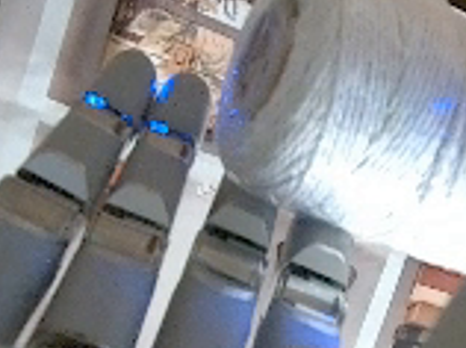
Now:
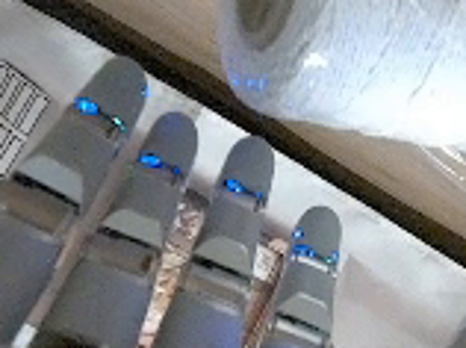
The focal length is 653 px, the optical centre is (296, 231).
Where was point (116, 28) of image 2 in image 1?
out of view
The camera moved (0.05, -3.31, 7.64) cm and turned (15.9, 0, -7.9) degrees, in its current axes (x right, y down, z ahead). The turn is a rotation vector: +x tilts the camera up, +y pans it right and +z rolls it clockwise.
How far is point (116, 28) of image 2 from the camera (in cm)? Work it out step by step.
Match in image 1: out of view, so can't triangulate
Estimated depth ≈ 48.3 cm
